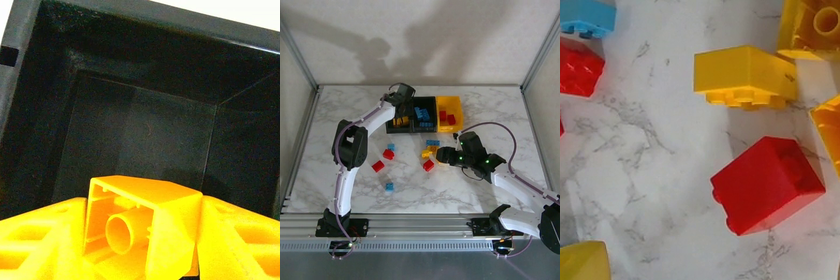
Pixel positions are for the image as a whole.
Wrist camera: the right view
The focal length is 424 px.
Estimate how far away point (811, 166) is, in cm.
21.2
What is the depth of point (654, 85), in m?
0.286
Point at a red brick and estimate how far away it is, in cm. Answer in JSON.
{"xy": [767, 184], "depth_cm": 19.1}
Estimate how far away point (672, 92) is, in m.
0.276
